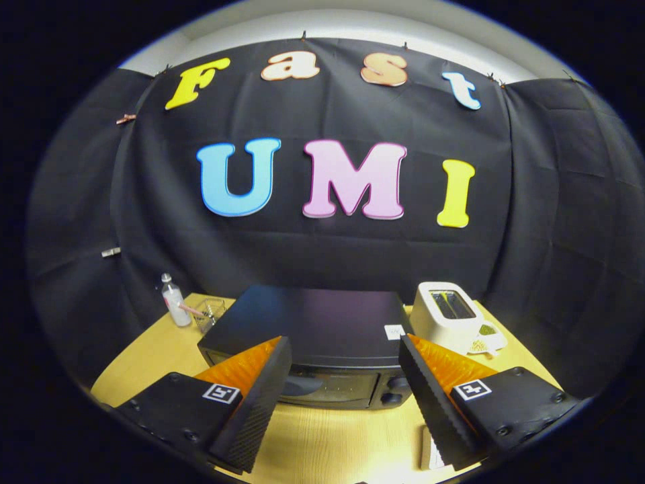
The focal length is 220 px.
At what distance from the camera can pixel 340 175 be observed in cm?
75.5

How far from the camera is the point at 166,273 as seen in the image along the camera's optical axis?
0.78m

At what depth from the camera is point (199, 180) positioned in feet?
2.47

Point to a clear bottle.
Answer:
[175,300]

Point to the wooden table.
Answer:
(142,363)

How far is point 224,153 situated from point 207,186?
0.16m

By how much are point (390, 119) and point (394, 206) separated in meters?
0.41

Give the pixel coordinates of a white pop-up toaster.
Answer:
(447, 315)

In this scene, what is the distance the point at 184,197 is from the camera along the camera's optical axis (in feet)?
2.50

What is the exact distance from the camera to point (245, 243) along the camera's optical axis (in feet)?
2.65

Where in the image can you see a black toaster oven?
[316,329]

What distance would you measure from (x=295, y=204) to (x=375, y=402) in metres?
0.71

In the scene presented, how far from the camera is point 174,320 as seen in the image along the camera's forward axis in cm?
51.5

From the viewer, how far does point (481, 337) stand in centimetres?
42.2

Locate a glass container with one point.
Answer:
(211,314)

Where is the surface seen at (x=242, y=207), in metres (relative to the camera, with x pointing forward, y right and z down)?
(0.779, -0.299, -0.149)

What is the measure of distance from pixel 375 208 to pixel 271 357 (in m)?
0.74

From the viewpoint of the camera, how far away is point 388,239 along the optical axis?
804mm

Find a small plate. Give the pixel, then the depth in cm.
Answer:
(487, 339), 40.4 cm

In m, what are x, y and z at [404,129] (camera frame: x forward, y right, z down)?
(0.715, 0.309, -0.513)
